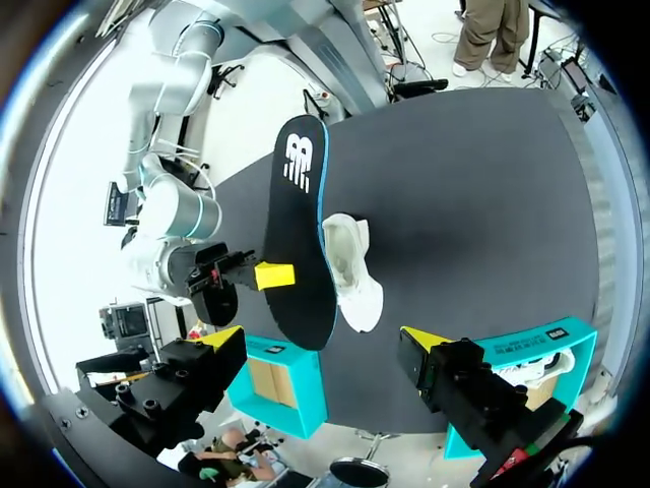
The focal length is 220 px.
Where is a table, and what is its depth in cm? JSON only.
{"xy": [486, 203], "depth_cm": 38.3}
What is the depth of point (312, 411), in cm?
51.6
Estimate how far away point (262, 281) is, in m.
0.215
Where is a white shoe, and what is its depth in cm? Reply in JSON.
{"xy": [351, 269], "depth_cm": 43.9}
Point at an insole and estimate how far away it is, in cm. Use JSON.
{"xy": [300, 224], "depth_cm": 20.5}
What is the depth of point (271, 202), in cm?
21.3
